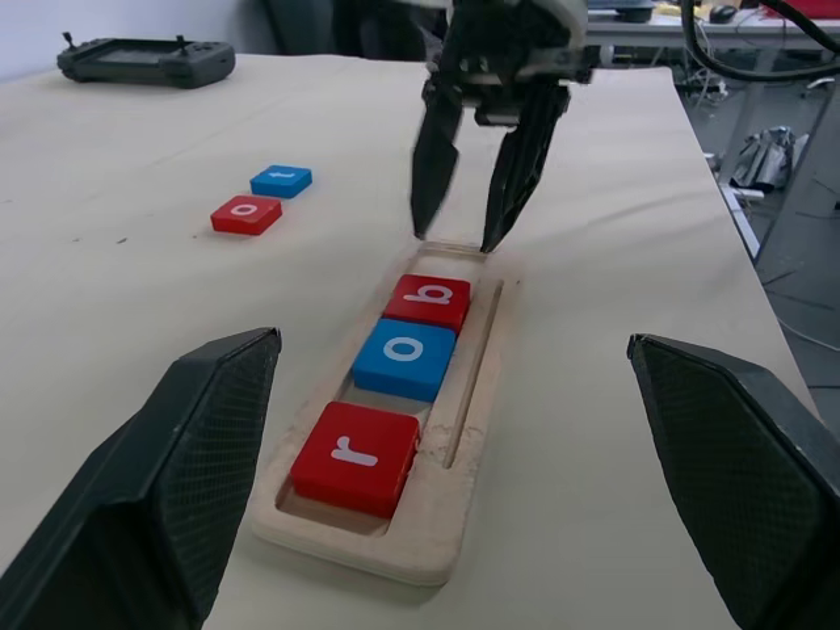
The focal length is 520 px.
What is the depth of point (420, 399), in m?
0.187
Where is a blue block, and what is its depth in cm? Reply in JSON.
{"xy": [403, 357], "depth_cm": 19.5}
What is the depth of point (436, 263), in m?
0.267
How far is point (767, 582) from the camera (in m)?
0.064
